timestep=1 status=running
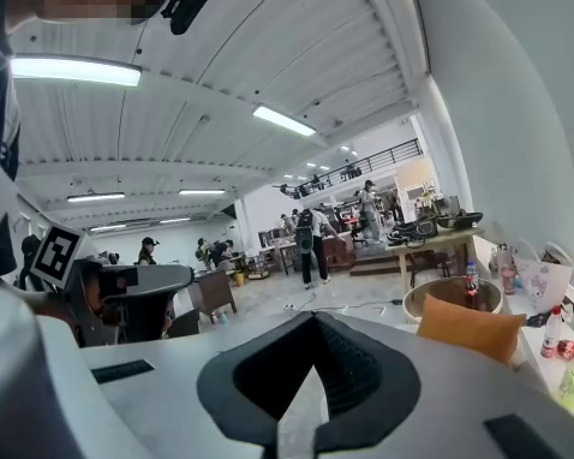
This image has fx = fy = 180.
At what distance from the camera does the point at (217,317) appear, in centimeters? 257 centimeters
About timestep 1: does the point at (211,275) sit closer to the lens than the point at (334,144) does Yes
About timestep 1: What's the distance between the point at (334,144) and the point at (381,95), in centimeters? 134 centimeters
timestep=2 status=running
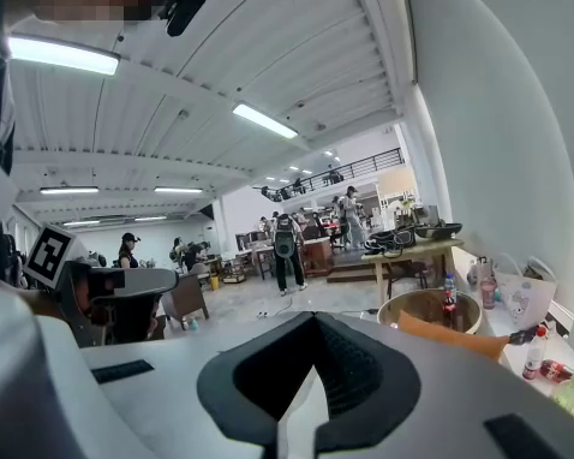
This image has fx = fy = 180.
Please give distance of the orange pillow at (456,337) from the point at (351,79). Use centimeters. 273 centimeters
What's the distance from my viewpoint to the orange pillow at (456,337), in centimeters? 37 centimeters
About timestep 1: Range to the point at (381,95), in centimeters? 221 centimeters
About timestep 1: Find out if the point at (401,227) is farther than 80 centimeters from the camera Yes
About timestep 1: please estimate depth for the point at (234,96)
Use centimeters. 192 centimeters
